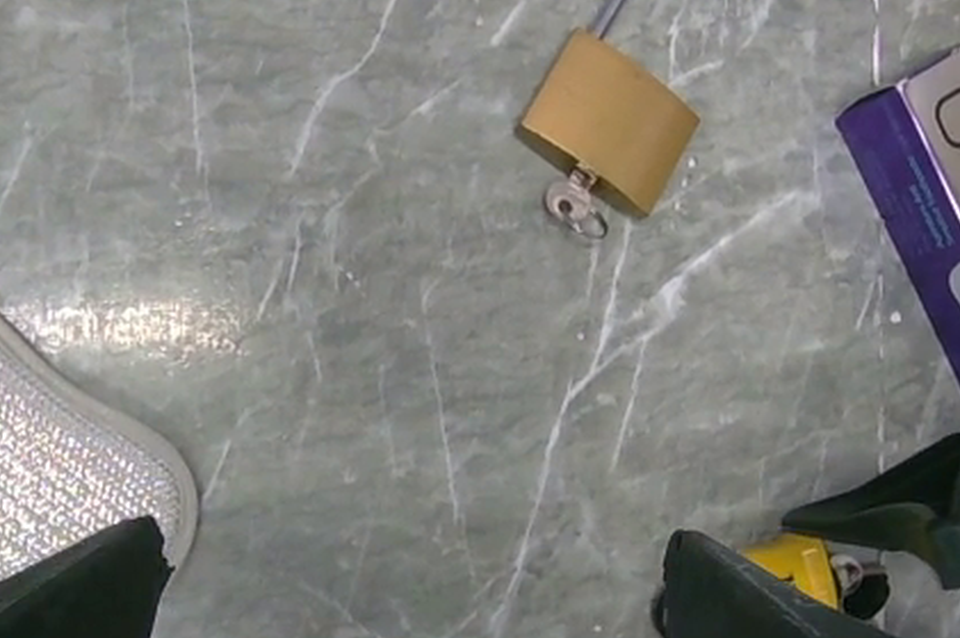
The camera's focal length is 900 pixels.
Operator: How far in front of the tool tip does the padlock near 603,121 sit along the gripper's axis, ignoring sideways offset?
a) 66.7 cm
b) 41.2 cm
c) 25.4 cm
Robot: c
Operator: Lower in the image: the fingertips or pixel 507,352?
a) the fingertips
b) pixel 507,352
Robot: a
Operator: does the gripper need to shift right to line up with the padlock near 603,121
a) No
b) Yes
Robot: b
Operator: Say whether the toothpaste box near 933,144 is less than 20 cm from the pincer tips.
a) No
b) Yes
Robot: a
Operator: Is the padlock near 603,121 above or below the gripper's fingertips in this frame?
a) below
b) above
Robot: b
